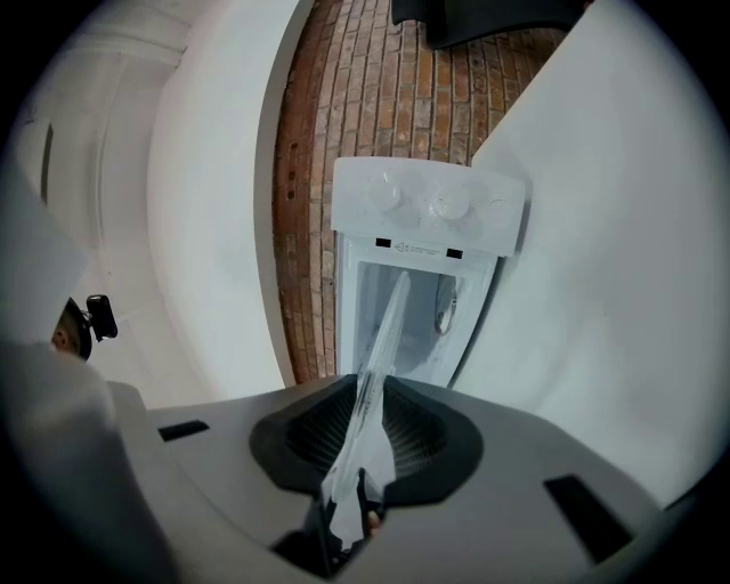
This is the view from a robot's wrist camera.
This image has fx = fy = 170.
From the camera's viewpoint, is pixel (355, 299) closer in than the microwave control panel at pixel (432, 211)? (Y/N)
N.
